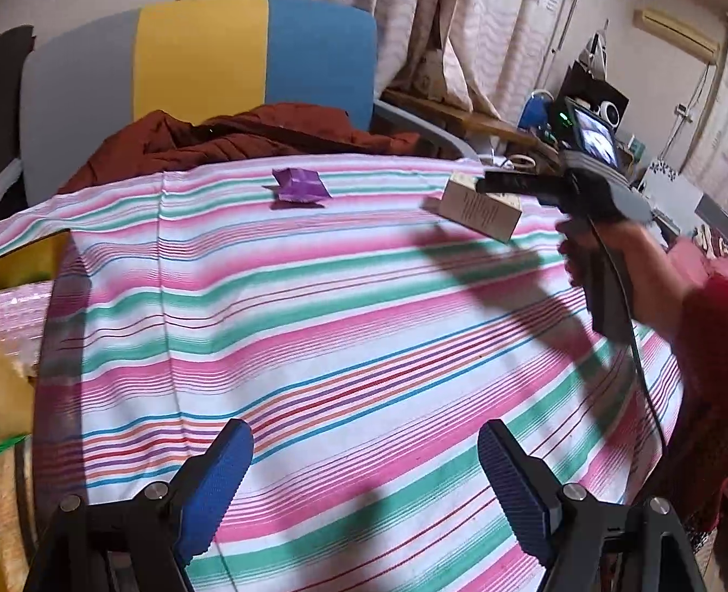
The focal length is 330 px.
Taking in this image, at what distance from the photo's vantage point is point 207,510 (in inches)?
2.71

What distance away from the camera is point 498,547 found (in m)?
0.123

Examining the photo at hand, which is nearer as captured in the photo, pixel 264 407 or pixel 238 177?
pixel 264 407

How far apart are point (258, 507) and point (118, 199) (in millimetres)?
356

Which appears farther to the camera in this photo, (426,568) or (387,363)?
(387,363)

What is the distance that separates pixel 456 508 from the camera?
13.8cm

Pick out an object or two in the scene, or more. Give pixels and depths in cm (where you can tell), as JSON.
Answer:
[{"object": "tablecloth", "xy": [346, 329], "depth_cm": 21.7}, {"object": "gold tin", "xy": [19, 260]}]

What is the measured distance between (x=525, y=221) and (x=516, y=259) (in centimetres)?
13.5

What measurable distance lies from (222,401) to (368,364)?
0.089 meters

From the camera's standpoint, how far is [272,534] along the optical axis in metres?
0.119

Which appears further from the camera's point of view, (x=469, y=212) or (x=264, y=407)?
(x=469, y=212)

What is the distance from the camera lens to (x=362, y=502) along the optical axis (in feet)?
0.444

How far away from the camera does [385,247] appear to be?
0.307 meters

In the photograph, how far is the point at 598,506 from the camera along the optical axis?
2.19 inches

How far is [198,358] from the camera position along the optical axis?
0.600ft

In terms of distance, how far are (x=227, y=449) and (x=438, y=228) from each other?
12.74 inches

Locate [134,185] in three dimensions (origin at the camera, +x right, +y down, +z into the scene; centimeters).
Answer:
(-28.0, -14.3, 32.4)

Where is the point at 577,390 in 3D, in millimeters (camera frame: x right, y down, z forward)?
(166, 69, 214)
